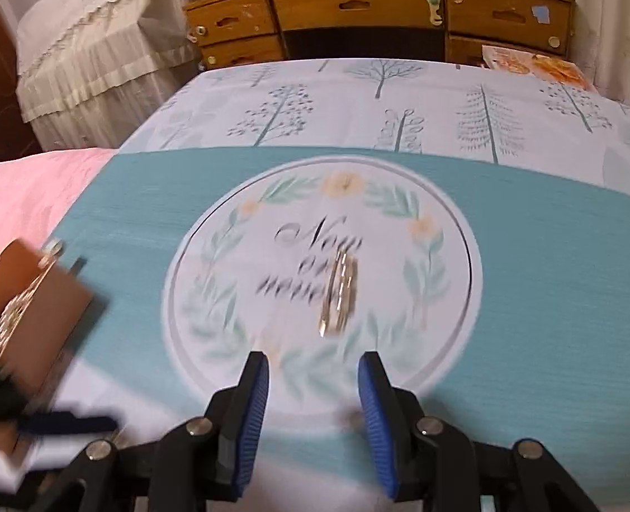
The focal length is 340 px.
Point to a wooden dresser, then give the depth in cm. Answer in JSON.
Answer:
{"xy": [378, 15], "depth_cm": 75.4}

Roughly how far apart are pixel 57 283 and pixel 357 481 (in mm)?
237

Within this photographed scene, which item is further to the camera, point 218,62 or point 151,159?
point 218,62

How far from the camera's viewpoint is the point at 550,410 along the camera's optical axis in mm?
127

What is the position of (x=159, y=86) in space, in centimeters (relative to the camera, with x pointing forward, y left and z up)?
(107.7, 57.9, 64.4)

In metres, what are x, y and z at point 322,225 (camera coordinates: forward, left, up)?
(0.227, -0.005, 0.020)

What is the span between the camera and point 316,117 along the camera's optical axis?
314 mm

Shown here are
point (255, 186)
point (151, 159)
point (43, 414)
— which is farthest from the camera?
point (151, 159)

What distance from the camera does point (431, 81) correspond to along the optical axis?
32.6cm

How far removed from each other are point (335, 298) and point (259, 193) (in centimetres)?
11.4

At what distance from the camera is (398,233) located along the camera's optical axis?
210mm

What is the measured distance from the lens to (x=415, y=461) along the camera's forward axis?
6.7 centimetres

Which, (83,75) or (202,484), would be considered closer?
(202,484)

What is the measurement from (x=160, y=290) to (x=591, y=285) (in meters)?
0.28

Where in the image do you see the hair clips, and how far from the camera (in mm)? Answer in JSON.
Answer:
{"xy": [338, 294], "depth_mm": 193}

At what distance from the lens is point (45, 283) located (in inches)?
7.47

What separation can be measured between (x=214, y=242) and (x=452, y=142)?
8.02 inches

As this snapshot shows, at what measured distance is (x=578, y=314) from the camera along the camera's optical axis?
0.15m

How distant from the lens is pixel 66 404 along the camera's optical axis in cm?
17.9
